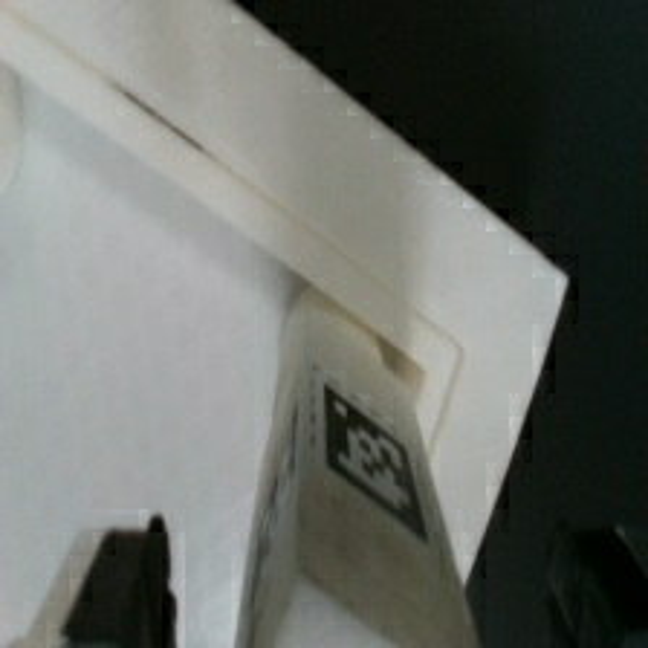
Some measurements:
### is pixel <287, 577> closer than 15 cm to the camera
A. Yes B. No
A

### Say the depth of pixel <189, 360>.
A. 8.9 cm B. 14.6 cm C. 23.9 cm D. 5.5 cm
B

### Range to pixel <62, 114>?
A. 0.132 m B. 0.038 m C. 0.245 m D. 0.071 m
A

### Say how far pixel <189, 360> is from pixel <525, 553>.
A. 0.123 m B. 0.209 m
A

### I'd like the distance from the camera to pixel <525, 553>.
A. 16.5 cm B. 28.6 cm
A

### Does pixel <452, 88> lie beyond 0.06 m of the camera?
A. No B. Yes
B

